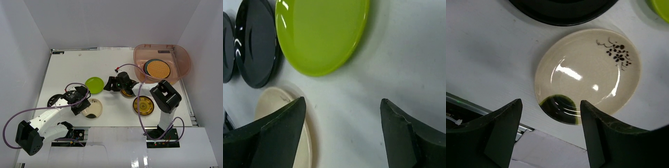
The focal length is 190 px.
Estimate the distance between the camera and point x=397, y=157.
A. 0.06 metres B. 0.10 metres
Answer: B
Which one is deeper in the image, the lime green plate seen at x=322, y=14 or point x=440, y=46?
A. point x=440, y=46 B. the lime green plate seen at x=322, y=14
Answer: B
hey which is further back, point x=225, y=53 or point x=392, y=7
A. point x=225, y=53 B. point x=392, y=7
Answer: A
What depth would a depth sensor at the camera report for point x=401, y=36?
A. 0.10 metres B. 0.16 metres
Answer: B
